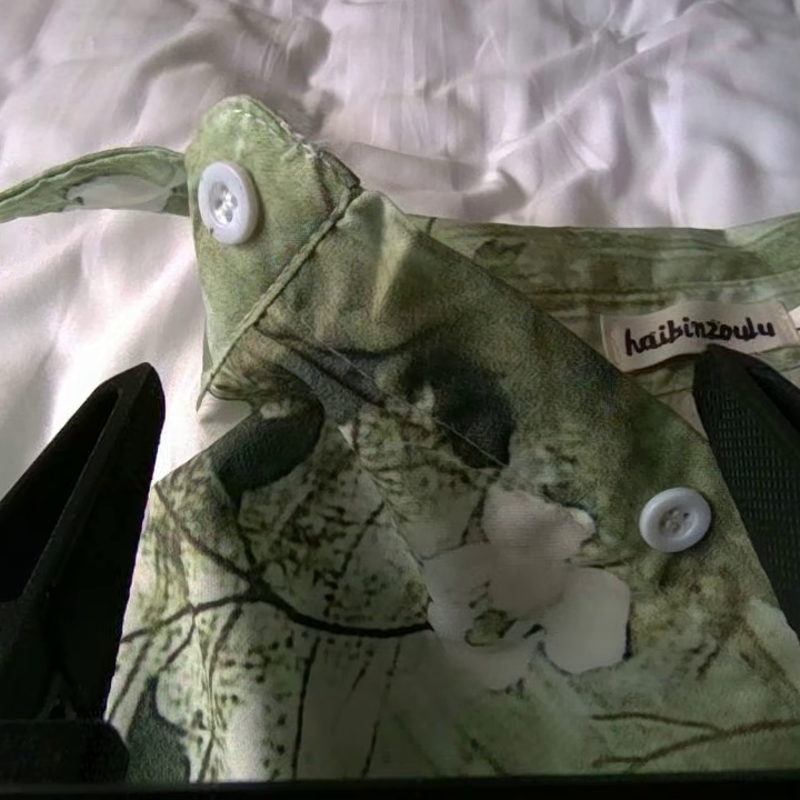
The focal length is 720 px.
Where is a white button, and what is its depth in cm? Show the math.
Position in the image: (678, 509)
Edge pixels: (642, 536), (707, 503)
Size in pixels = sqrt((707 - 642)^2 + (536 - 503)^2) = 73 px
Physical size ≈ 1.2 cm
Depth = focal length * physical size / size in pixels = 720 * 1.2 / 73 = 11.8 cm
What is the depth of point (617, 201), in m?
0.228
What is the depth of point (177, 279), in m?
0.220
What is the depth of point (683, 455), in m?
0.124
